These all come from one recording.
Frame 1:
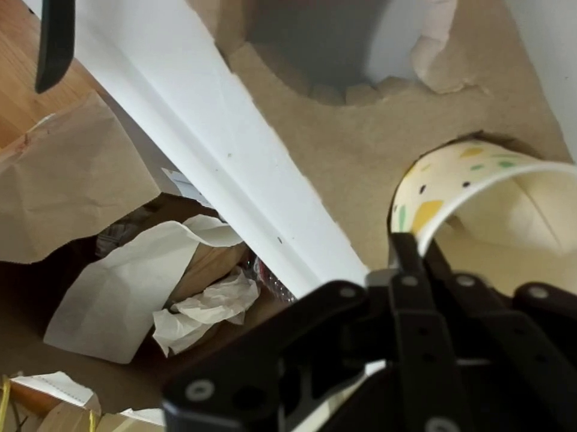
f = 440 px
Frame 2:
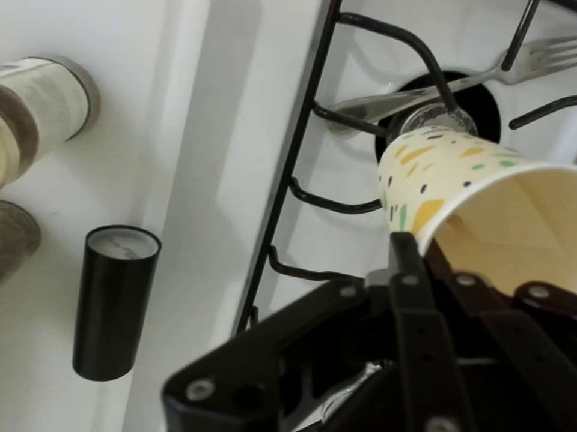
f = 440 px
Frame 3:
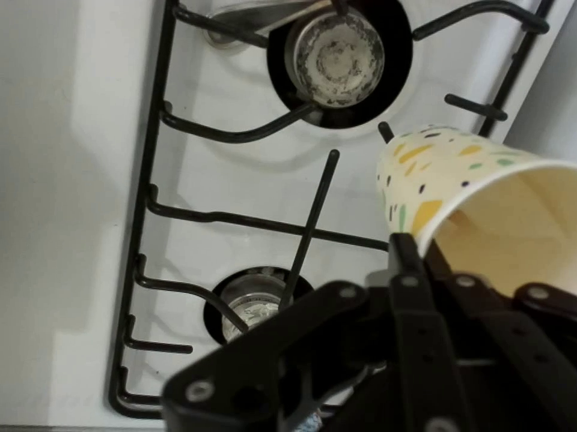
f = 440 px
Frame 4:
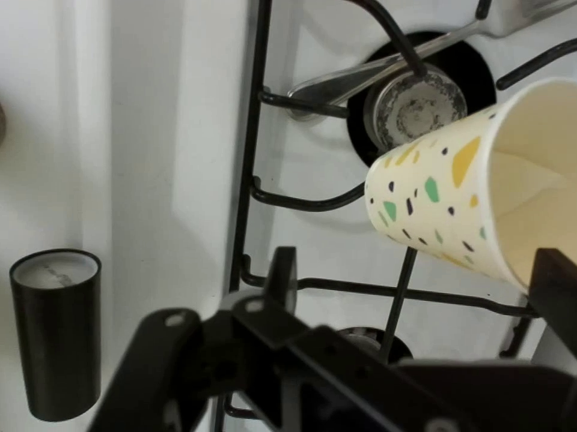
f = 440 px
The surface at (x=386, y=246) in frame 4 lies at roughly 33.4 centimeters from the camera.
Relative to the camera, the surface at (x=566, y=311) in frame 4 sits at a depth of 12.9 centimeters.
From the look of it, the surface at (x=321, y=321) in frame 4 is 33.8 centimeters from the camera.
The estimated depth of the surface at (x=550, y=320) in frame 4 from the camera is 13.8 centimeters.
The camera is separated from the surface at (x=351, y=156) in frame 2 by 34.3 centimeters.
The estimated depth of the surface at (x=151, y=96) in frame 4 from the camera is 26.3 centimeters.
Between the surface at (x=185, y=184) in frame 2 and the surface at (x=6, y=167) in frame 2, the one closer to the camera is the surface at (x=6, y=167) in frame 2.
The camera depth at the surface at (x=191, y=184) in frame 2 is 31.7 centimeters.
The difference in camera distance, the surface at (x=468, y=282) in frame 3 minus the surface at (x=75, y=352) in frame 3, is -24.5 centimeters.
